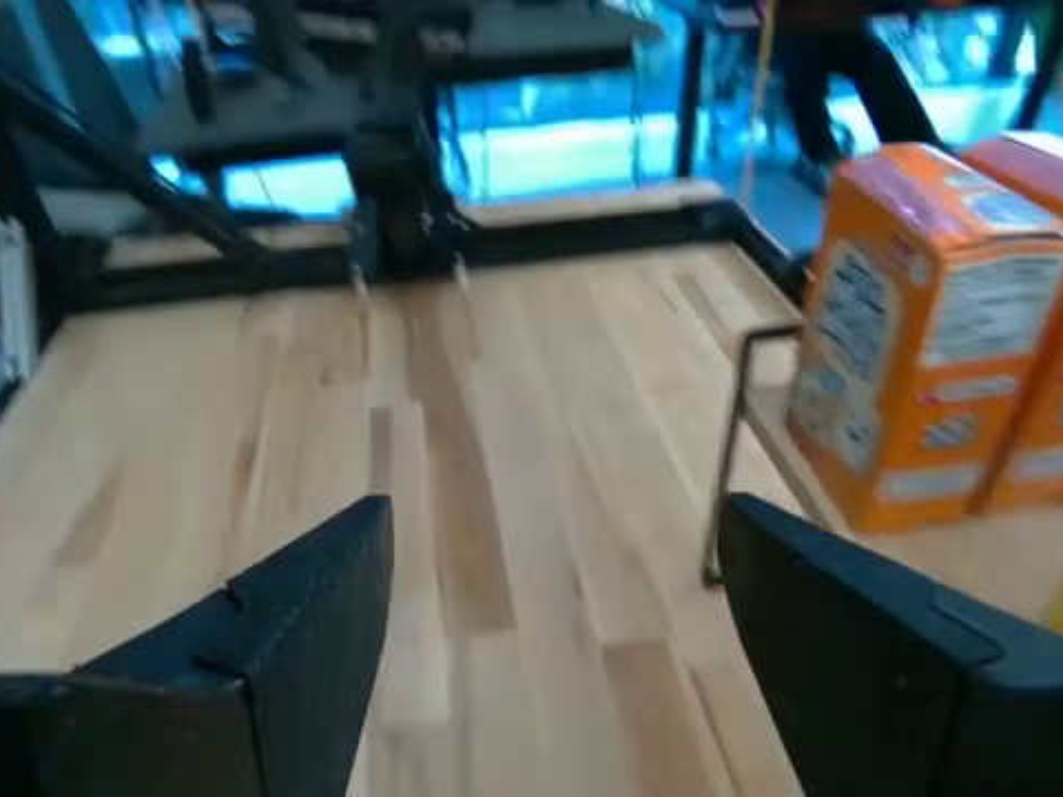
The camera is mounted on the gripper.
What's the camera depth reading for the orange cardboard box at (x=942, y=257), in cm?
20

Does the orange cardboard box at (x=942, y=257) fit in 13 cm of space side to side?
yes

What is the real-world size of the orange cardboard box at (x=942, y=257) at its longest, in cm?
13

